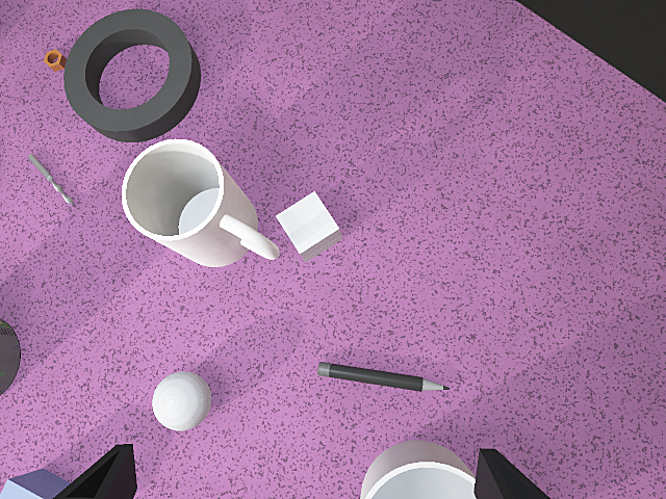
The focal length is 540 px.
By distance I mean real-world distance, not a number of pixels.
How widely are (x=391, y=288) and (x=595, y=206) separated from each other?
16.9 cm

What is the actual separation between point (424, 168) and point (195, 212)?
0.630ft

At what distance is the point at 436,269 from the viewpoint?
0.422 m

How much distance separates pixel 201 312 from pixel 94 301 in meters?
0.093

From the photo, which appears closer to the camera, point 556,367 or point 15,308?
point 556,367

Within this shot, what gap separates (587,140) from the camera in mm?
433

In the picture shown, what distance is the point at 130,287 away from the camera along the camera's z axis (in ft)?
1.446

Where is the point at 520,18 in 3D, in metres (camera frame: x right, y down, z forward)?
(0.158, -0.195, 0.459)

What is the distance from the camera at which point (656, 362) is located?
1.296 feet

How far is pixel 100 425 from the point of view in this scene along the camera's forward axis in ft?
1.377

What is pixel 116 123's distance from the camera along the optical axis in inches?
17.56

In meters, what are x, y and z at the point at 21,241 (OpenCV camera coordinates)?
(-0.271, -0.007, 0.458)

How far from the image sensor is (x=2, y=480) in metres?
0.417

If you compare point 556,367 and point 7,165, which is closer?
point 556,367

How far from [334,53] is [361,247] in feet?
0.573

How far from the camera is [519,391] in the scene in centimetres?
39.9

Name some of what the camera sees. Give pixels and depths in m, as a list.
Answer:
- nut [53, 56]: 0.489 m
- mug [185, 199]: 0.440 m
- ball [181, 400]: 0.377 m
- pen [377, 377]: 0.399 m
- cube [310, 227]: 0.401 m
